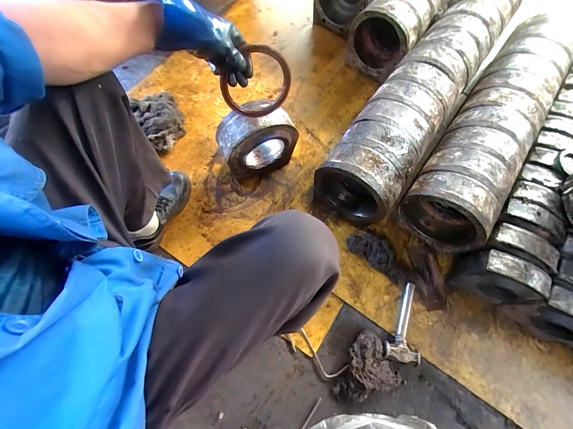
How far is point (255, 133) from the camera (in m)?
0.76
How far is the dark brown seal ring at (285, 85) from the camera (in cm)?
56.9
